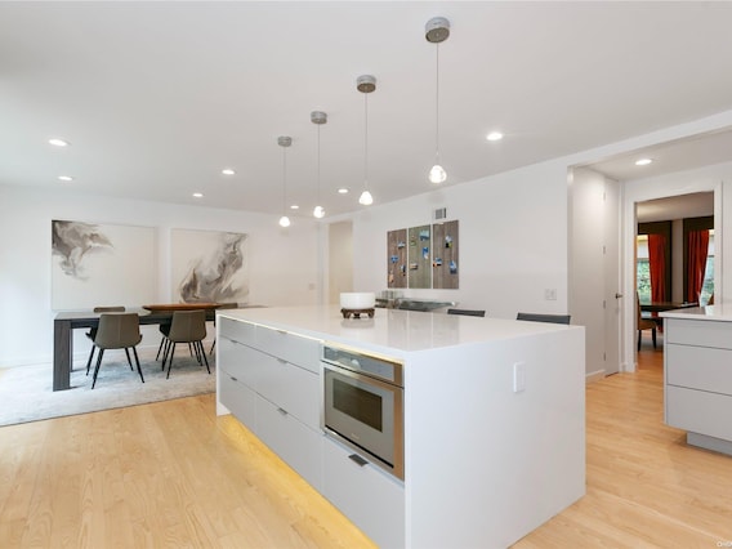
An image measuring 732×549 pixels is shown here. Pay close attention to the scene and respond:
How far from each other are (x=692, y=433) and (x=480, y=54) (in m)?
2.91

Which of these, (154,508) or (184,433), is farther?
(184,433)

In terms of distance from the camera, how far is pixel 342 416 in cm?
175

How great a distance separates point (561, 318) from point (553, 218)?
5.76 ft

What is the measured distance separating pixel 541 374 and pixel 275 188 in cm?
440

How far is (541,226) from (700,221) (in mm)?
5939

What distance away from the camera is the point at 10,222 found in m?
5.13

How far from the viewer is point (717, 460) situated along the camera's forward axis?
102 inches

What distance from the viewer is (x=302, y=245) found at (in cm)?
786

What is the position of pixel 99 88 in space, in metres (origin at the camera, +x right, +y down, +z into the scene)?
(-1.73, -1.21, 2.47)

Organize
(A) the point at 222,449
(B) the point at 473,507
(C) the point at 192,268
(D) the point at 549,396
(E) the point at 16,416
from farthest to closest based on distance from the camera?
(C) the point at 192,268 → (E) the point at 16,416 → (A) the point at 222,449 → (D) the point at 549,396 → (B) the point at 473,507

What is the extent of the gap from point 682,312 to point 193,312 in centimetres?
475

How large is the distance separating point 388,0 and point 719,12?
5.19 ft

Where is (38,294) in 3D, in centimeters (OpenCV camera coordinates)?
(-462, 28, 531)

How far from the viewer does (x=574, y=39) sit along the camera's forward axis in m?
2.09

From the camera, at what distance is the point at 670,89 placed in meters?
2.67

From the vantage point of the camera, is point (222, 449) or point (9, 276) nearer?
point (222, 449)

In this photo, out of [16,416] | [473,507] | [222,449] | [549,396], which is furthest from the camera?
[16,416]

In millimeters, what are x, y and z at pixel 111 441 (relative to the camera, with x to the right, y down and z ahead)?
(-1869, 1225, 2784)

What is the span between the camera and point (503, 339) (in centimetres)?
164

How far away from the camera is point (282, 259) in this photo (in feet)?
24.9

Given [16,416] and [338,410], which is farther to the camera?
[16,416]

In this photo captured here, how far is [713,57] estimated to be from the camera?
230 centimetres
